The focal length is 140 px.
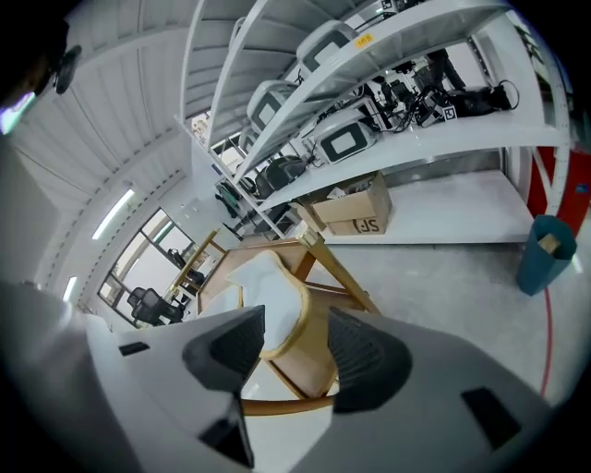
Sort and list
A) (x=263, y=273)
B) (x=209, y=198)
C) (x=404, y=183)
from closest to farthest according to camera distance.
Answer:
(x=263, y=273) < (x=404, y=183) < (x=209, y=198)

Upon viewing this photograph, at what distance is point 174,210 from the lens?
3229 mm

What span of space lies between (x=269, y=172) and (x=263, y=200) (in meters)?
0.303

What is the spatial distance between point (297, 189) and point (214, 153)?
3.173 ft

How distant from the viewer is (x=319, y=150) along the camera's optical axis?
2.356 feet

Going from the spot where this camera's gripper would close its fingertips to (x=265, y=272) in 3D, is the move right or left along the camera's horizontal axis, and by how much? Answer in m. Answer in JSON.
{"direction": "left", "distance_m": 0.037}

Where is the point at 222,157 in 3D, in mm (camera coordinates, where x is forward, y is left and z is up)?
(4138, 2471, 2879)

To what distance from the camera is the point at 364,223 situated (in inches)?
29.93

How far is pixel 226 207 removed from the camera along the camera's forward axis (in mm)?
4018

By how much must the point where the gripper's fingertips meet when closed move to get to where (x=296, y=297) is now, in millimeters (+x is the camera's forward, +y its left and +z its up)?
(30, -11, -5)

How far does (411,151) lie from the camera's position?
1.178ft

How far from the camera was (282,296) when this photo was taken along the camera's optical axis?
0.498ft

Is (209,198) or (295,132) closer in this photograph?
(295,132)

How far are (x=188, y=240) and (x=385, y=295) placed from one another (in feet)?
15.708

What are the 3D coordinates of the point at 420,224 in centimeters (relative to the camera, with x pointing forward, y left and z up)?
(60.6, -69.2, 8.5)

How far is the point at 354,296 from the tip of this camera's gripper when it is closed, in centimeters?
17.9

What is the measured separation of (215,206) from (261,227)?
2.900 metres

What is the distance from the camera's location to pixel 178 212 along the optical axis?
3006 millimetres

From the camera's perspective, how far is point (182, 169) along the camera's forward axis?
316.5 cm

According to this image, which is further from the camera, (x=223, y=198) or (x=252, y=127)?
(x=223, y=198)

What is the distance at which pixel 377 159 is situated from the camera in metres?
0.476

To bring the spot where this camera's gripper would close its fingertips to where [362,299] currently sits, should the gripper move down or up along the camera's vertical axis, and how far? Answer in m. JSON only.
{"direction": "down", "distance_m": 0.061}

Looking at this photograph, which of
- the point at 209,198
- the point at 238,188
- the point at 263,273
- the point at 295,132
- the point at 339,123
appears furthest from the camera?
the point at 209,198

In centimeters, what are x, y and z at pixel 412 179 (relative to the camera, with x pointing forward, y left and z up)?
(85.5, -93.4, 47.8)

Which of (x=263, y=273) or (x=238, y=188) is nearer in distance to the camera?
(x=263, y=273)

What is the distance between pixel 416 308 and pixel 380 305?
185 mm

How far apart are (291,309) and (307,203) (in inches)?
39.67
